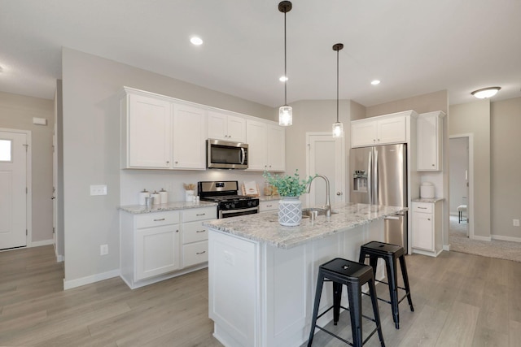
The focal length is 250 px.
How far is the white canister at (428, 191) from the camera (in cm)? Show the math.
Edge pixels: (427, 181), (427, 198)
True span ~ 29.6 cm
Span in pixels = 198 - 181 = 17 px
Depth = focal length * true span / span in pixels = 250 * 29.6 / 17 = 435.3 cm
